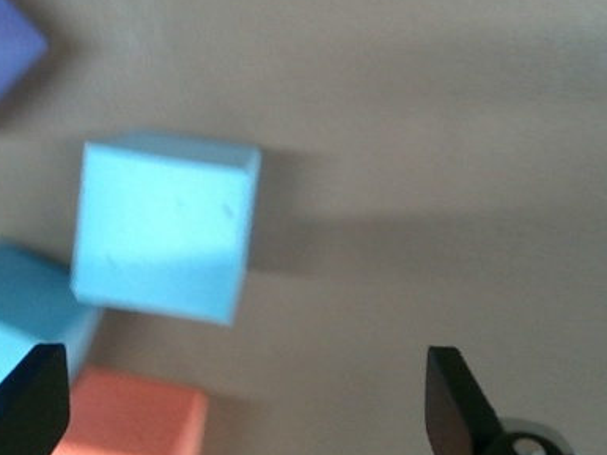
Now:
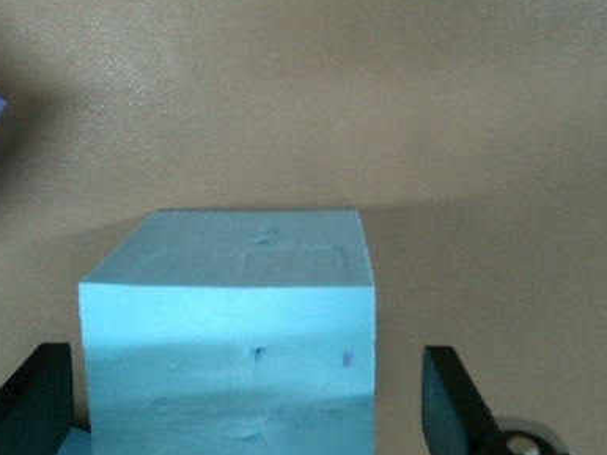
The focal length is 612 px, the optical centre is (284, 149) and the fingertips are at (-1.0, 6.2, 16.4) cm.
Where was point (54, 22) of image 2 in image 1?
out of view
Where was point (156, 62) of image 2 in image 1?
[148, 34]
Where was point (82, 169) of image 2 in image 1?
[89, 93]
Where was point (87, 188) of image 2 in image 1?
[90, 105]
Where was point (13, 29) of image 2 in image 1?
out of view
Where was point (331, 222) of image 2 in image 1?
[238, 149]
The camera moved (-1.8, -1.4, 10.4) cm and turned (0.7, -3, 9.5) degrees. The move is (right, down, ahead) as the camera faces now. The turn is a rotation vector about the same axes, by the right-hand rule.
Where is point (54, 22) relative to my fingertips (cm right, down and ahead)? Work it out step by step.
In image 1: out of view, so can't triangulate
Estimated depth: about 17.5 cm
Right of the camera = (x - centre x) * depth / focal length = (54 - 284) * 17.5 / 612 = -6.6 cm
Down from the camera = (y - centre y) * depth / focal length = (22 - 149) * 17.5 / 612 = -3.6 cm
From the fingertips = (right, down, depth) - fingertips = (-6.6, -3.6, 17.5) - (-1.0, 6.2, 16.4) = (-5.6, -9.8, 1.1) cm
Is that point where the fingertips would close? no
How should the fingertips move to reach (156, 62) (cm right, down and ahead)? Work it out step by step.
In image 1: (148, 34)
Lens distortion: small
Corrected for the turn = (148, 34) rotated by (-0.7, 3, -9.5) degrees = (165, 64)
Parallax in x = 165 - 156 = 9 px, too small to triangulate
Estimated depth: about 17.5 cm
Right of the camera = (x - centre x) * depth / focal length = (156 - 284) * 17.5 / 612 = -3.7 cm
Down from the camera = (y - centre y) * depth / focal length = (62 - 149) * 17.5 / 612 = -2.5 cm
From the fingertips = (right, down, depth) - fingertips = (-3.7, -2.5, 17.5) - (-1.0, 6.2, 16.4) = (-2.7, -8.7, 1.1) cm
Is that point where the fingertips would close? no
